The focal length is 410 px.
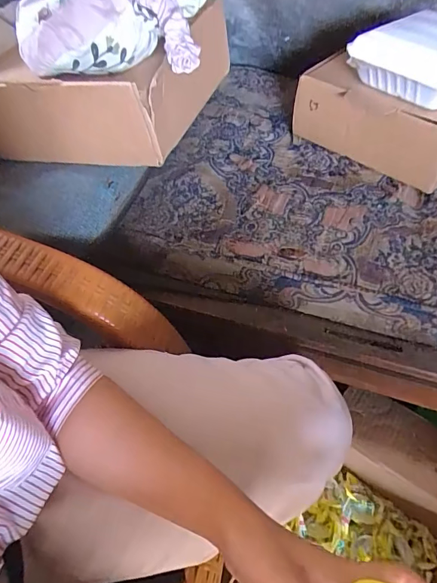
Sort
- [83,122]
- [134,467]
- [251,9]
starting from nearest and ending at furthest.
1. [134,467]
2. [83,122]
3. [251,9]

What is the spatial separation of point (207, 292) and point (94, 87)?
0.980 ft

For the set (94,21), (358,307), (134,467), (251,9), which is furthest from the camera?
(251,9)

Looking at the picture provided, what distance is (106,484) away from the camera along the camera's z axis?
1.021 feet

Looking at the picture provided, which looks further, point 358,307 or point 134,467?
point 358,307

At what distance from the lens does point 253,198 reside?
2.038 ft

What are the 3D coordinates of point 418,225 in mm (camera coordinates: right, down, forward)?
(290, -97, 604)

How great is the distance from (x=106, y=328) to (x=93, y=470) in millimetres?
152

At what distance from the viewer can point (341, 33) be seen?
76.1 cm

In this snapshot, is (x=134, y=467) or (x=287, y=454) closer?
(x=134, y=467)

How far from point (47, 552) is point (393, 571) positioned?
0.894 feet

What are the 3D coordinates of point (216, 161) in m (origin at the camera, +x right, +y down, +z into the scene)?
(-0.003, -0.216, 0.665)

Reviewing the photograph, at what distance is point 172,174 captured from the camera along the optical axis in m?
0.662

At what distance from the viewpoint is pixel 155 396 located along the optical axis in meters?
0.388

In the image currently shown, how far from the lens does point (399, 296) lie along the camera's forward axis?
0.525 m

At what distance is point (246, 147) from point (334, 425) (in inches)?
19.35

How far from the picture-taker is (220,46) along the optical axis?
0.558 meters

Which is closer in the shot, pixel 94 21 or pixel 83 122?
pixel 94 21

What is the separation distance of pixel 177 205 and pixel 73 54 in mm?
249

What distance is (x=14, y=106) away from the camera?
1.497ft

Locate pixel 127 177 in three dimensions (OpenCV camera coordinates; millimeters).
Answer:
(-116, -145, 504)

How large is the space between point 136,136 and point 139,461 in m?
0.320

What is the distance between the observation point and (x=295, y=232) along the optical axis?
0.578 m
